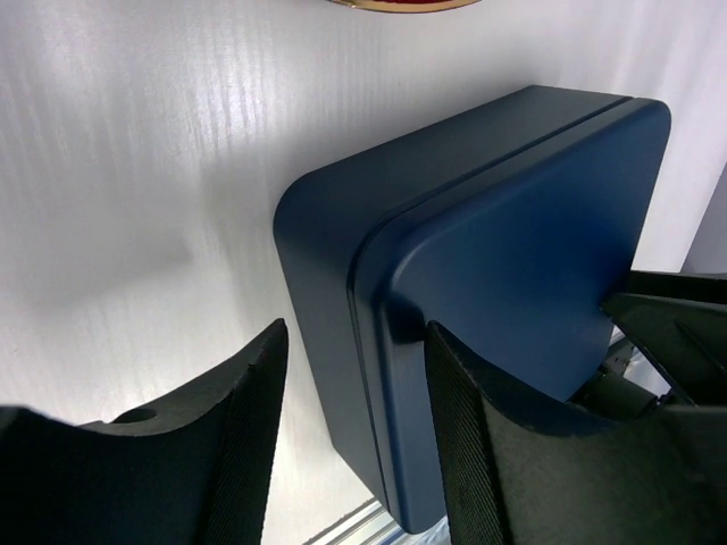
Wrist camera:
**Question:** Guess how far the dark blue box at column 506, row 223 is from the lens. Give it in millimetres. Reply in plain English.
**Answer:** The dark blue box at column 506, row 223 has a depth from the camera of 156 millimeters.

